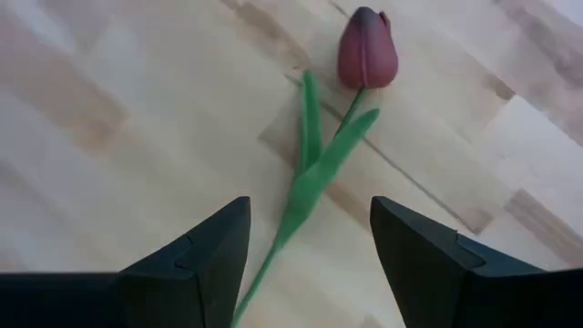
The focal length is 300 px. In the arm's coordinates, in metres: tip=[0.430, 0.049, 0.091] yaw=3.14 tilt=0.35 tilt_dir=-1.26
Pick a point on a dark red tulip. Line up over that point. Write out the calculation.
Dark red tulip: at (366, 50)
Going straight down, the gripper lands at: (320, 186)
Gap right in the picture ≈ 0.026 m
Gap up in the picture ≈ 0.081 m
Picture right, in the arm's axes = (cos(yaw), sin(yaw)) = (cos(3.14), sin(3.14)) = (-1.000, 0.002)
Picture up, in the arm's axes = (-sin(yaw), cos(yaw)) = (-0.002, -1.000)
Move = gap right × picture right + gap up × picture up = 0.026 × (-1.000, 0.002) + 0.081 × (-0.002, -1.000) = (-0.026, -0.081) m
Target = tip + move = (0.430, 0.049) + (-0.026, -0.081) = (0.404, -0.032) m
Length of the move = √((-0.026)² + (-0.081)²) = 0.085 m
Lined up before moving (within 0.02 m)? 0.085 ≥ 0.02, so no
